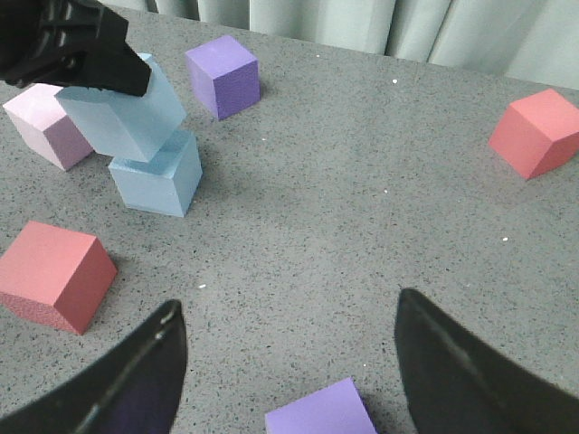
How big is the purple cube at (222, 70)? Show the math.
Actual size ≈ 8.3 cm
Edge pixels: (211, 42), (240, 111)
Size in pixels = √((240 - 211)² + (111 - 42)²) = 75 px
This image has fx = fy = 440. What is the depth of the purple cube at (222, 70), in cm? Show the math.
Depth = focal length × actual size / size in pixels = 440 × 8.3 / 75 = 48.7 cm
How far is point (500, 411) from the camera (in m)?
0.07
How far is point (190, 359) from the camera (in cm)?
35.9
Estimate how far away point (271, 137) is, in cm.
51.0
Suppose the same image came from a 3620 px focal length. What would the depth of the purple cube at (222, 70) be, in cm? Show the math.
Depth = focal length × actual size / size in pixels = 3620 × 8.3 / 75 = 400.6 cm
